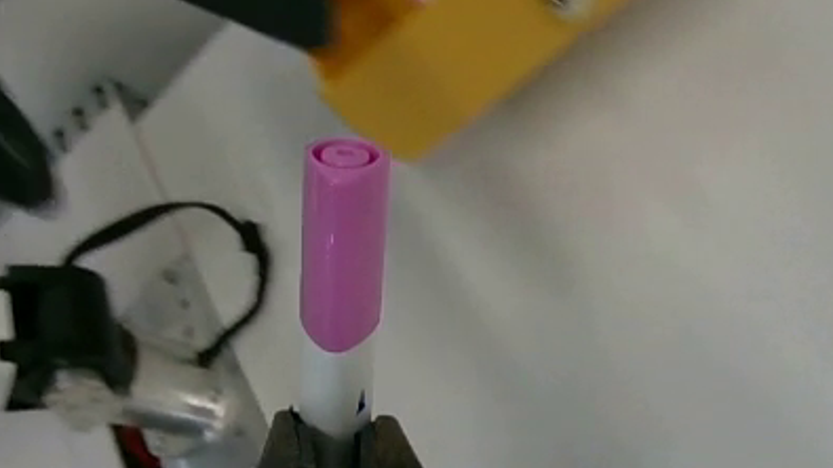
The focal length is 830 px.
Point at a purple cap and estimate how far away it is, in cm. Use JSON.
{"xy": [344, 169], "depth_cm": 11.2}
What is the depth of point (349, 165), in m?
0.112
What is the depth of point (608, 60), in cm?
49.2
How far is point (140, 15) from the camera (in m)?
0.766
